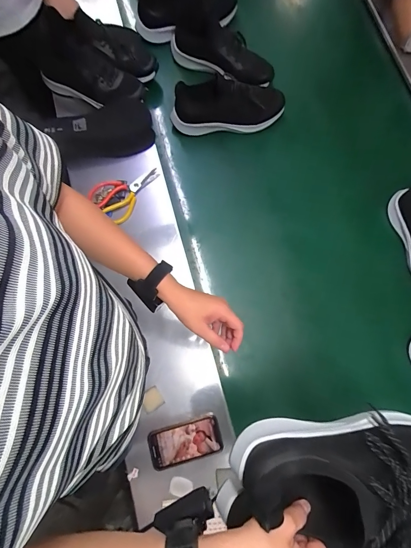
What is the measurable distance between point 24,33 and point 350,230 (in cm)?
102.1

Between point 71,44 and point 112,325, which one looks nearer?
point 112,325

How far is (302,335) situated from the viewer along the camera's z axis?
780 mm

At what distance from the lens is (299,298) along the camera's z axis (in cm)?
82.6

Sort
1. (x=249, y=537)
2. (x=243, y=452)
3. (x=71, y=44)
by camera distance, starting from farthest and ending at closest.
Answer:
1. (x=71, y=44)
2. (x=243, y=452)
3. (x=249, y=537)

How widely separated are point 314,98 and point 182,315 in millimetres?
1452

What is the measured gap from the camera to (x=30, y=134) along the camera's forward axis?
13.36 inches

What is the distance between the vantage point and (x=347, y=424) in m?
0.405

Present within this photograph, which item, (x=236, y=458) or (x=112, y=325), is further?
(x=236, y=458)

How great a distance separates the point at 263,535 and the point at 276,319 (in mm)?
536

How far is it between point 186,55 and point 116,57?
0.666 ft

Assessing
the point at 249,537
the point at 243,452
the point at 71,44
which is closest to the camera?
the point at 249,537

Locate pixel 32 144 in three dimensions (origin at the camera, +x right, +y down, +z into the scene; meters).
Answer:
(-0.197, -0.148, 0.341)

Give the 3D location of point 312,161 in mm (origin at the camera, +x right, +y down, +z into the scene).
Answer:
(333, -349, 929)

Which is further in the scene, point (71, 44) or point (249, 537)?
point (71, 44)

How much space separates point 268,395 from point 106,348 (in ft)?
1.770

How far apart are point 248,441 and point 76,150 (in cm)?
78.6

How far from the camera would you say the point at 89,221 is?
421 mm

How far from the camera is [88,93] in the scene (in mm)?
782

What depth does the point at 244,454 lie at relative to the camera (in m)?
0.395

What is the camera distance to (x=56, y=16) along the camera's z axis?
30.26 inches

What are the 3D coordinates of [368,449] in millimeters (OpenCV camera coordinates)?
(197, 212, 360)

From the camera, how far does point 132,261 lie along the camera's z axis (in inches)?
17.32
